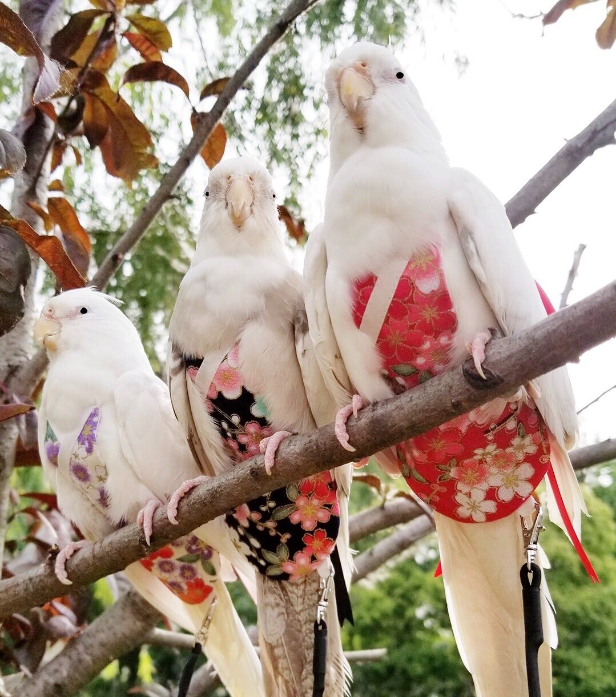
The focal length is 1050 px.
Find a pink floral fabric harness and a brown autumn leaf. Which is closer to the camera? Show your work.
Pink floral fabric harness: pixel (463, 443), depth ≈ 35.8 cm
Brown autumn leaf: pixel (50, 254), depth ≈ 42.8 cm
Comparison: 35.8 < 42.8
Closer: pink floral fabric harness
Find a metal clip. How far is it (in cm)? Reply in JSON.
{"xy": [532, 535], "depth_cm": 35.7}
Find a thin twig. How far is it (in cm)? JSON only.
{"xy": [571, 276], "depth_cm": 45.1}
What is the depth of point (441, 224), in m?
0.355
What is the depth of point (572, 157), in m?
0.412
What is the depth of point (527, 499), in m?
0.363
